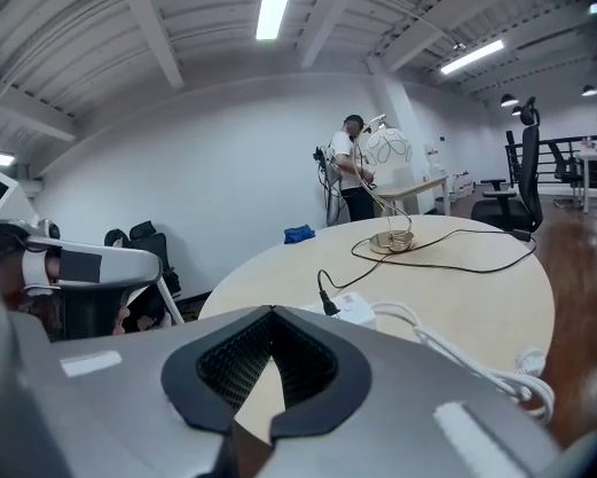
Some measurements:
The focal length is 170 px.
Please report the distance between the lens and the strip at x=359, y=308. 28 cm
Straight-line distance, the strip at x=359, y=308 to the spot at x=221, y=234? 180 cm
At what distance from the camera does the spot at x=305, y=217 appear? 204 cm
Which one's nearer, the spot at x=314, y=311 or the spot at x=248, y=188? The spot at x=314, y=311
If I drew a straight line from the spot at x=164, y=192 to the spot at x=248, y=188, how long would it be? 95 cm
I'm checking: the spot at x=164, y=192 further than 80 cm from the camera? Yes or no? Yes
